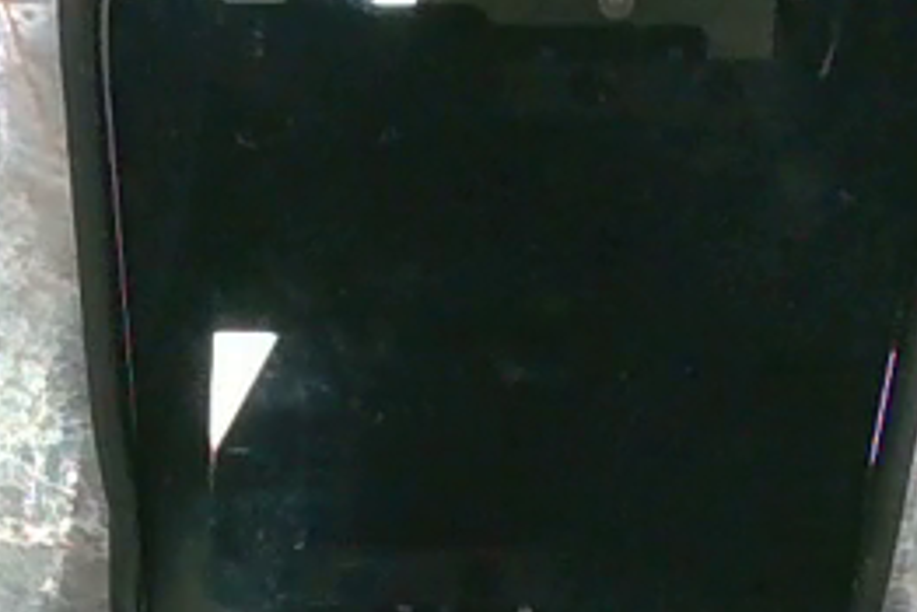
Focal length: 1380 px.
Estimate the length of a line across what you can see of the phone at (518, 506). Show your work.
True size ~ 7.8 cm
Edges: (105, 480), (894, 530)
Apparent size = sqrt((894 - 105)**2 + (530 - 480)**2) = 791 px
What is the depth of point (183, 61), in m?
0.117
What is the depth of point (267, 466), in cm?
13.3
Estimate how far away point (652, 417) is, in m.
0.130
